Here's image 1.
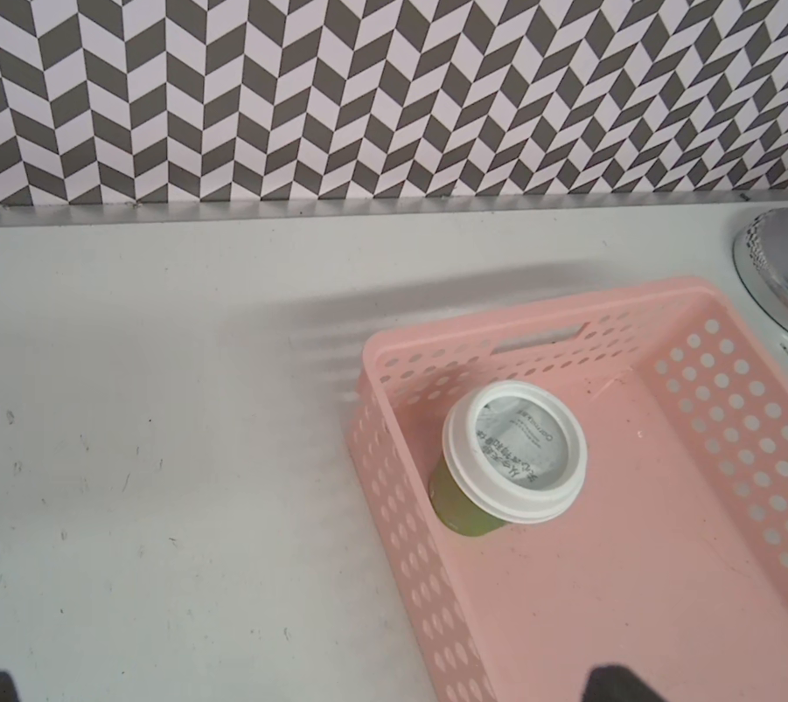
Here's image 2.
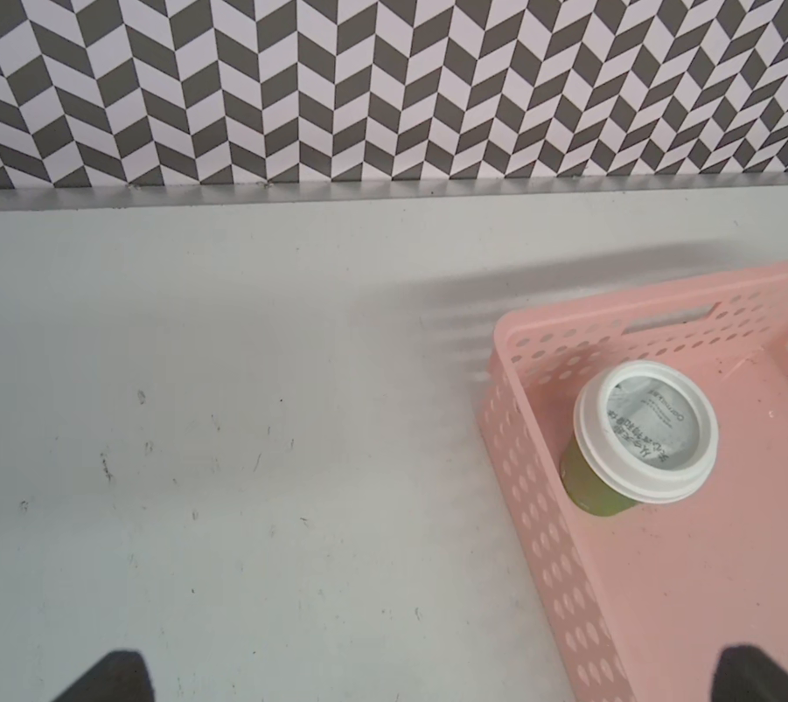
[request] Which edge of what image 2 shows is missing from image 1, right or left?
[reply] left
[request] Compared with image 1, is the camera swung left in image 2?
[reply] yes
